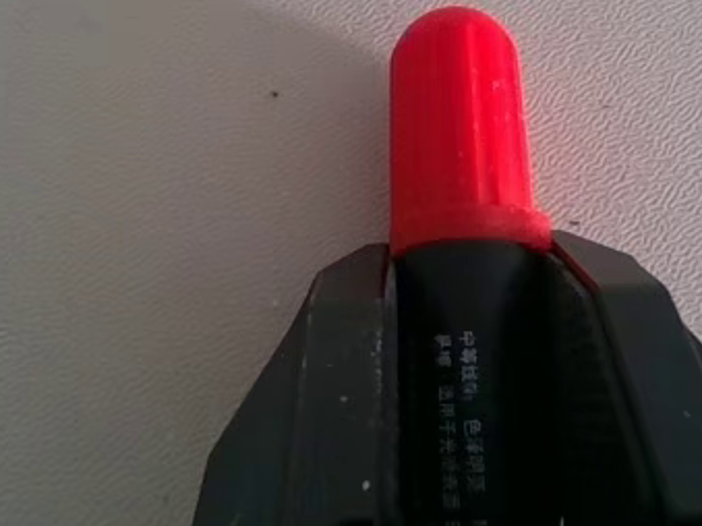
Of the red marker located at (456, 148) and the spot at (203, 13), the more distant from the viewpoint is the spot at (203, 13).
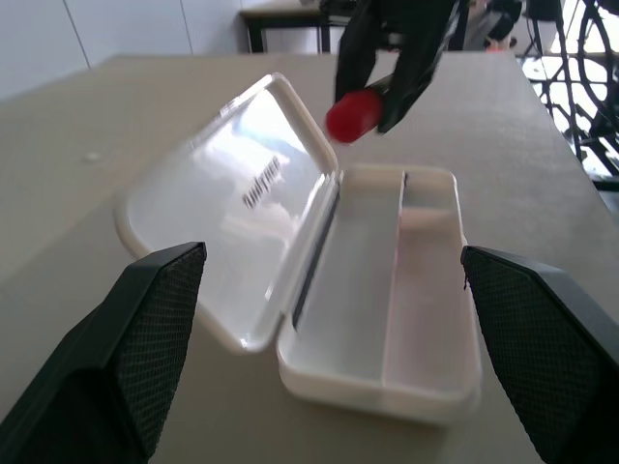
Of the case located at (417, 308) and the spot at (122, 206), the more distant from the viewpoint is the case located at (417, 308).
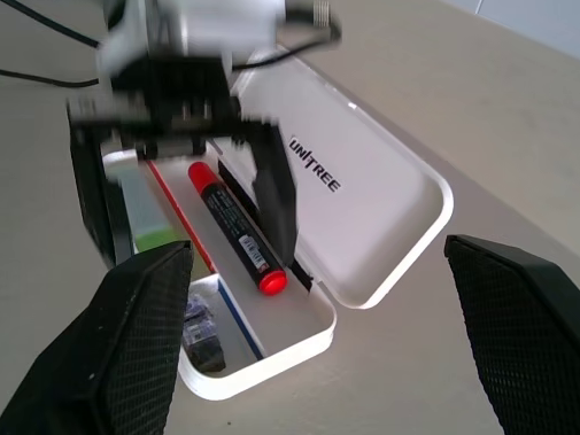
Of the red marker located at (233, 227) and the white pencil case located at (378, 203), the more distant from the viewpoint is the red marker.
